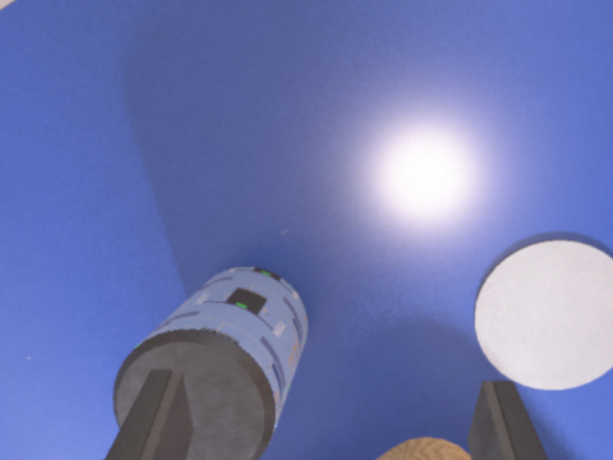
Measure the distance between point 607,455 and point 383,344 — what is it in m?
0.158

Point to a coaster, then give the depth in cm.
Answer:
(556, 314), 30.3 cm

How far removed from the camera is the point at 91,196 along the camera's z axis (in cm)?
33.3

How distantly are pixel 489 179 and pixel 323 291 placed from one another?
121 mm

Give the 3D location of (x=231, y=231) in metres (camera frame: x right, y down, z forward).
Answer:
(-0.046, 0.001, 0.325)

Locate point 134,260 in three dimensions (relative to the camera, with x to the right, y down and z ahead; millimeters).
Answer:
(-109, 19, 338)

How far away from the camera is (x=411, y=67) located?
0.955 feet

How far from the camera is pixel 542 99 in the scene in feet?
0.934

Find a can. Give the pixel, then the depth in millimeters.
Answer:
(225,367), 222 millimeters

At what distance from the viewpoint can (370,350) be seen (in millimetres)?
328

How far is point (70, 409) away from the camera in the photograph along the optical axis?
1.202 feet

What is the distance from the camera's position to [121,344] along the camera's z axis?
35.1 centimetres

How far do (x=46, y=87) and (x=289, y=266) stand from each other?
18.3cm

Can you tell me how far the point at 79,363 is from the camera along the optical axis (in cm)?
35.8

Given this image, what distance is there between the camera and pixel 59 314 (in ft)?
1.158
